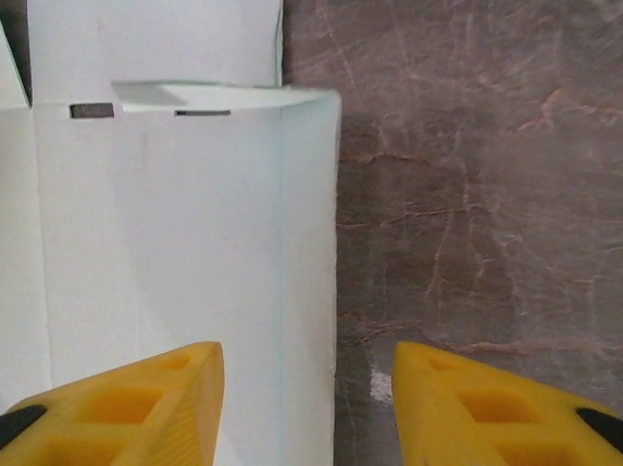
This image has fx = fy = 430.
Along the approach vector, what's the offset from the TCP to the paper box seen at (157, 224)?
62 mm

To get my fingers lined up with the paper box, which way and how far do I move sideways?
left: 53 mm

